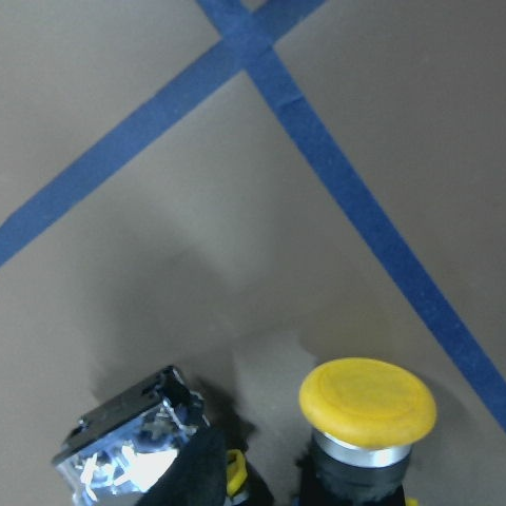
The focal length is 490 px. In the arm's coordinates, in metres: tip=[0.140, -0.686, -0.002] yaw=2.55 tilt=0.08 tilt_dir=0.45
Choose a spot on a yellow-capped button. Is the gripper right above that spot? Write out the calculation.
Yellow-capped button: at (368, 401)
Spot straight below the gripper: (365, 430)
Gap right in the picture: about 0.000 m
Gap up in the picture: about 0.021 m
Picture right, in the arm's axes = (cos(yaw), sin(yaw)) = (cos(2.55), sin(2.55)) = (-0.830, 0.558)
Picture up, in the arm's axes = (-sin(yaw), cos(yaw)) = (-0.558, -0.830)
Move = gap right * picture right + gap up * picture up = 0.000 * (-0.830, 0.558) + 0.021 * (-0.558, -0.830) = (-0.012, -0.017) m
Target = tip + move = (0.140, -0.686) + (-0.012, -0.017) = (0.128, -0.703) m
Length of the move = sqrt((-0.012)^2 + (-0.017)^2) = 0.021 m
Lined up (within 0.02 m)? 0.021 >= 0.02, so no
